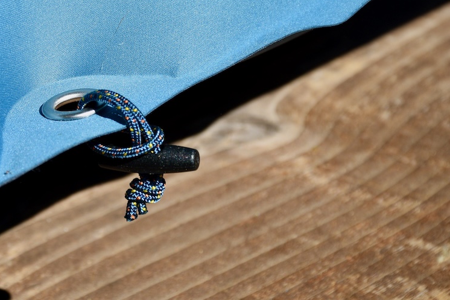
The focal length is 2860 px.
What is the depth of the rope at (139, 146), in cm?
78.6
